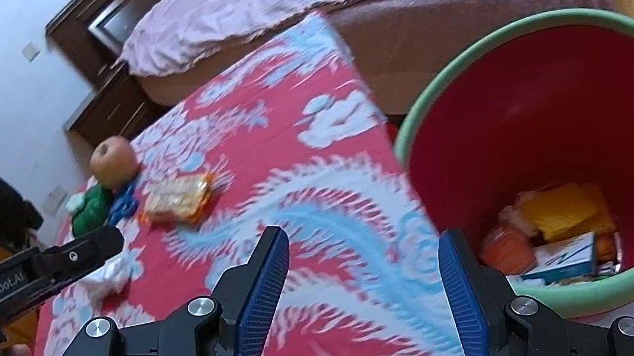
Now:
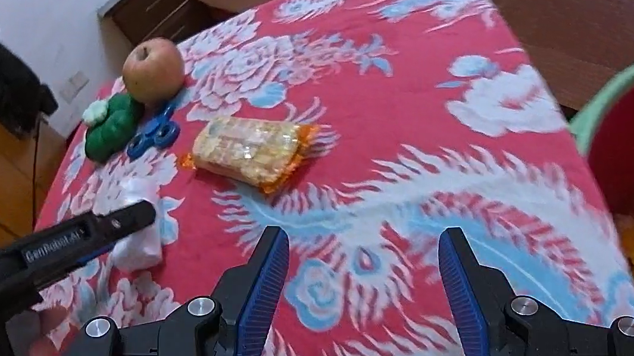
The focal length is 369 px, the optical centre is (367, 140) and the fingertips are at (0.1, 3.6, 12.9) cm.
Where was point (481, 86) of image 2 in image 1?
[321, 116]
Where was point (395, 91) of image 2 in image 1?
[268, 137]
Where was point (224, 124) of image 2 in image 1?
[163, 186]
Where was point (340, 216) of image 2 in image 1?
[234, 225]
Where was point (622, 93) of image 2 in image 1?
[445, 85]
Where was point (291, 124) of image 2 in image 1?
[204, 175]
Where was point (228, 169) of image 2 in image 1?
[167, 214]
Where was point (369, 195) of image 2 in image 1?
[250, 207]
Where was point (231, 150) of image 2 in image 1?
[167, 200]
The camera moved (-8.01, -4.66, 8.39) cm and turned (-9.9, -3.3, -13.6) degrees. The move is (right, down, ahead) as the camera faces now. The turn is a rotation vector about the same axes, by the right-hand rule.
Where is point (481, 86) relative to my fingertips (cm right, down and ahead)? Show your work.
Same point in image 1: (321, 116)
Lens distortion: small
With the camera's turn undone = (321, 116) rotated by (9.9, 3.3, 13.6) degrees = (356, 43)
Shift in x = 356 - 481 = -125 px
Pixels from centre = 356 - 367 = -11 px
Depth = (focal length * move right - pixels from centre * move ahead) / shift = (369 * (-8.01) - (-11) * 8.39) / (-125) = (-2955.69 - (-92.29)) / (-125) = -2863.4 / (-125) = 22.9 cm
Right of the camera: about 7.4 cm
Down from the camera: about -3.5 cm
From the fingertips = (right, down, depth) - fingertips = (7.4, -3.5, 22.9) - (0.1, 3.6, 12.9) = (7.3, -7.1, 10.0) cm
Between the fingers? no
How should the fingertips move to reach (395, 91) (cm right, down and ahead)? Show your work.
Same point in image 1: (268, 137)
Lens distortion: small
With the camera's turn undone = (268, 137) rotated by (9.9, 3.3, 13.6) degrees = (300, 52)
Shift in x = 300 - 395 = -95 px
Pixels from centre = 300 - 367 = -67 px
Depth = (focal length * move right - pixels from centre * move ahead) / shift = (369 * (-8.01) - (-67) * 8.39) / (-95) = (-2955.69 - (-562.13)) / (-95) = -2393.56 / (-95) = 25.2 cm
Right of the camera = (x - centre x) * depth / focal length = (395 - 367) * 25.2 / 369 = 1.9 cm
Down from the camera = (y - centre y) * depth / focal length = (91 - 140) * 25.2 / 369 = -3.3 cm
From the fingertips = (right, down, depth) - fingertips = (1.9, -3.3, 25.2) - (0.1, 3.6, 12.9) = (1.8, -6.9, 12.3) cm
Between the fingers? no
